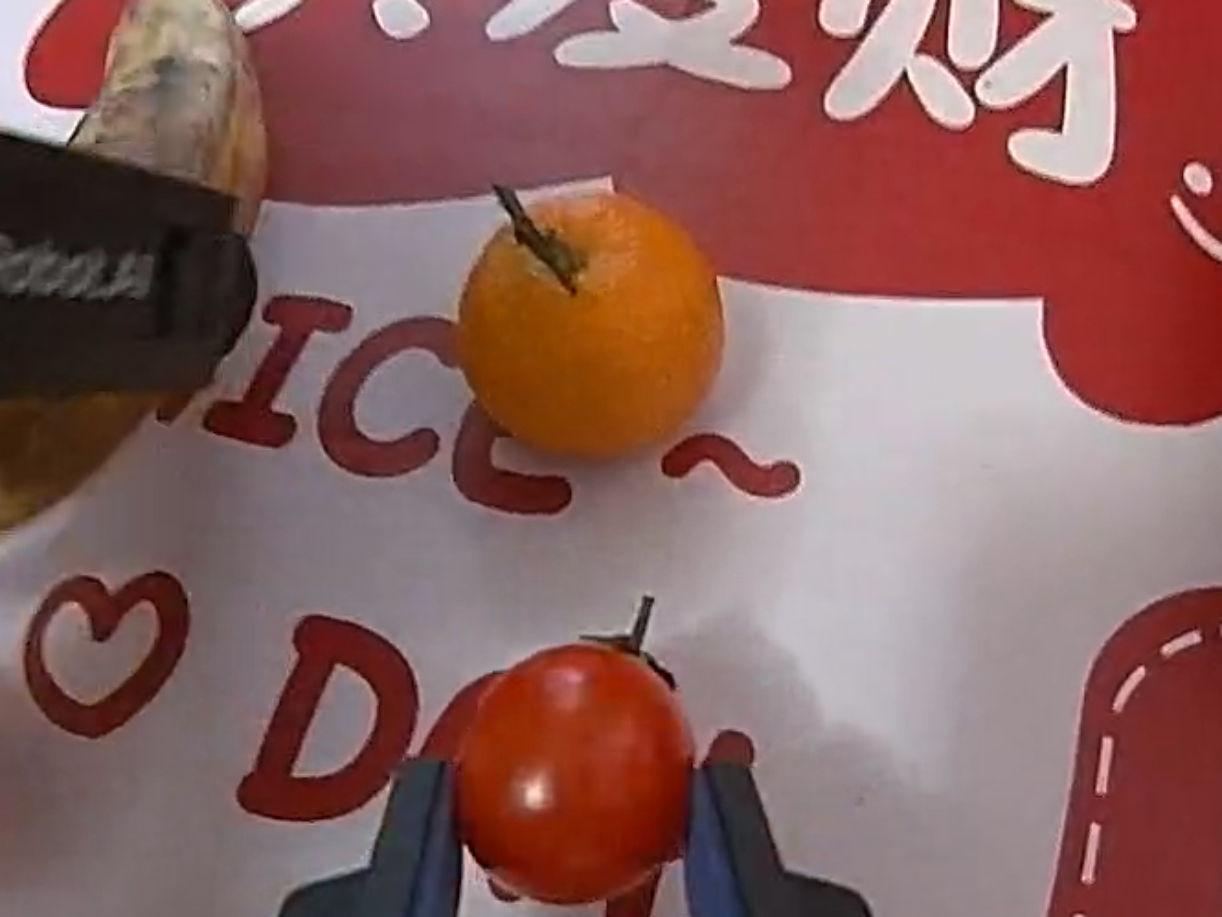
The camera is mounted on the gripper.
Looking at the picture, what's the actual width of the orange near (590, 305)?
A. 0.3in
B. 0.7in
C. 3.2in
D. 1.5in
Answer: D. 1.5in
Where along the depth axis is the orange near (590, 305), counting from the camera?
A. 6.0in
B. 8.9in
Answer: A. 6.0in
